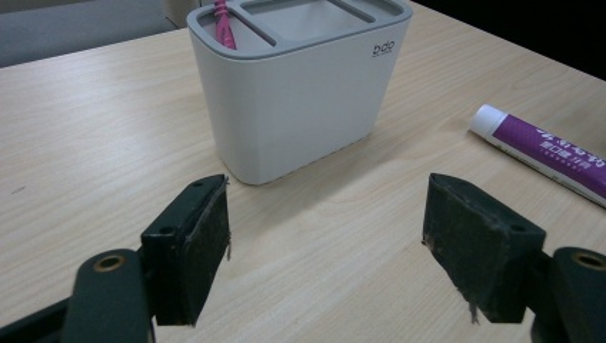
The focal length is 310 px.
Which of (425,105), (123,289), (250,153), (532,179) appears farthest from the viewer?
(425,105)

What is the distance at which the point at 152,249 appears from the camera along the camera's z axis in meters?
0.07

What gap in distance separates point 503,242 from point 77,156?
30.2 cm

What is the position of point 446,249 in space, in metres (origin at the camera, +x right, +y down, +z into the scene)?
(0.041, 0.022, 0.088)

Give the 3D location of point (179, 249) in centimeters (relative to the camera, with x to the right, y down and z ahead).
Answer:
(-2.6, 1.7, 6.6)

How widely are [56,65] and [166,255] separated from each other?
1.326 ft

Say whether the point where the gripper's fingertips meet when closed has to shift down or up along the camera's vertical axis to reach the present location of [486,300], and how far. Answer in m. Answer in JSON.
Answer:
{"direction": "down", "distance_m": 0.023}

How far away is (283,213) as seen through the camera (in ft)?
0.76

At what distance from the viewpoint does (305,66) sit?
0.18 m

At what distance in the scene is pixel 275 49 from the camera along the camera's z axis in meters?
0.17

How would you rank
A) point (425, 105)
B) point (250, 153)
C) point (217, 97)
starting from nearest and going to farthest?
point (217, 97), point (250, 153), point (425, 105)

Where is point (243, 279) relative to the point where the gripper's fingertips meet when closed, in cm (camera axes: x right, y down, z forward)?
(-4.7, 6.1, 8.2)

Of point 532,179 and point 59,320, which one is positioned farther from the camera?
point 532,179

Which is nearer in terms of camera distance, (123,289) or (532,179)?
(123,289)

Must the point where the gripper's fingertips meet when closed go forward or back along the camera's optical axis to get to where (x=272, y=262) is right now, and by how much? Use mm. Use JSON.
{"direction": "forward", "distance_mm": 92}

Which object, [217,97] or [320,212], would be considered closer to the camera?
[217,97]

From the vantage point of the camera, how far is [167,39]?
1.344 feet

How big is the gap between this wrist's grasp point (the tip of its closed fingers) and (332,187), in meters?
0.14

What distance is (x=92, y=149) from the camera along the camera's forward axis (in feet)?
0.86

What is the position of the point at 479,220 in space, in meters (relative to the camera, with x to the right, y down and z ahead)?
(0.042, 0.012, 0.074)

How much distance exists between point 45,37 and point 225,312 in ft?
7.23

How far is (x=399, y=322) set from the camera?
185mm

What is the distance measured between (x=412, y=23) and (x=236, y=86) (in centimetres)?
43.9

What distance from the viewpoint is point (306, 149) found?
247mm

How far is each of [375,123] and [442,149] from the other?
0.225 ft

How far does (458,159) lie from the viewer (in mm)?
286
